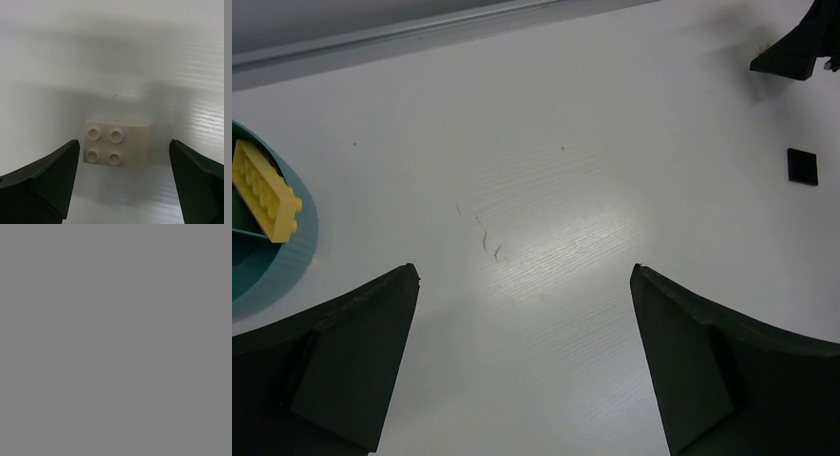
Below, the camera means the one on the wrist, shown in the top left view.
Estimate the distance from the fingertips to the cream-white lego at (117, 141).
0.017 m.
